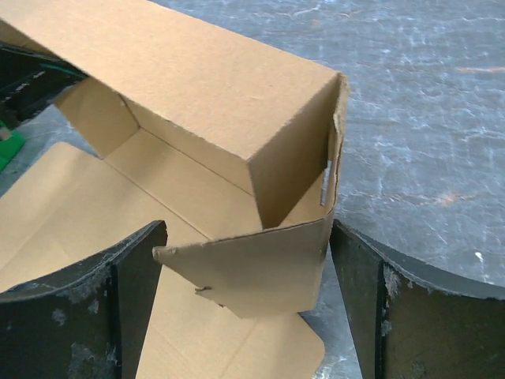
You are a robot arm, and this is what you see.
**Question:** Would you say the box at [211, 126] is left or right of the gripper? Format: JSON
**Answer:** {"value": "left"}

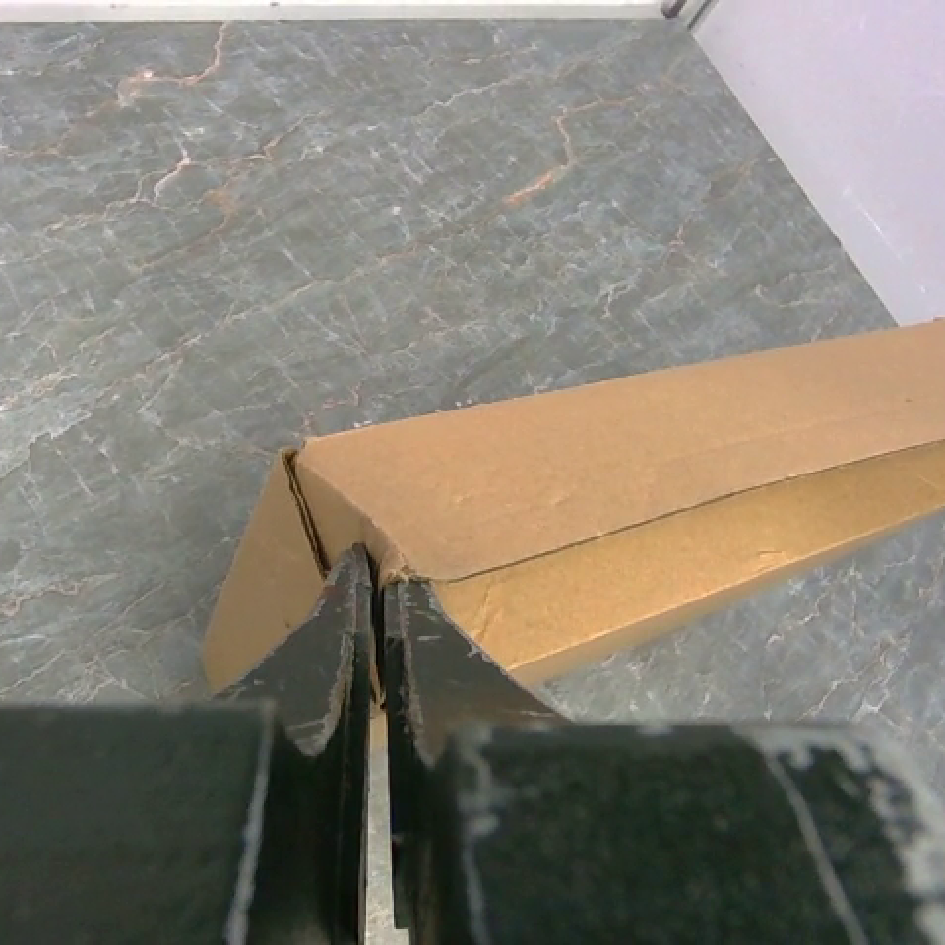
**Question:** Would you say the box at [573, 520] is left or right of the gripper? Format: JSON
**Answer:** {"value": "right"}

